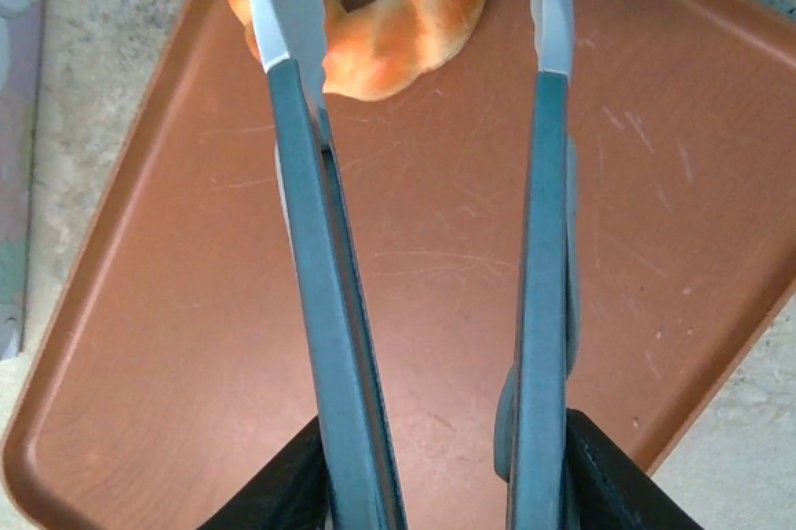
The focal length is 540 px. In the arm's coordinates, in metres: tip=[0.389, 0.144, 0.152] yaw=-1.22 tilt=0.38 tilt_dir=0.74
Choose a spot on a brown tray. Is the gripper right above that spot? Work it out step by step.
Brown tray: pixel (726, 130)
Where the gripper would land: (449, 438)
Gap right in the picture ≈ 0.088 m
Gap up in the picture ≈ 0.064 m
Picture right, in the arm's axes = (cos(yaw), sin(yaw)) = (cos(-1.22), sin(-1.22)) = (0.344, -0.939)
Picture up, in the arm's axes = (-sin(yaw), cos(yaw)) = (0.939, 0.344)
Move = gap right × picture right + gap up × picture up = 0.088 × (0.344, -0.939) + 0.064 × (0.939, 0.344) = (0.090, -0.061) m
Goal = tip + move = (0.389, 0.144) + (0.090, -0.061) = (0.479, 0.083) m
Distance to move = √(0.090² + (-0.061)²) = 0.109 m
Lined up (within 0.02 m)? 0.109 ≥ 0.02, so no
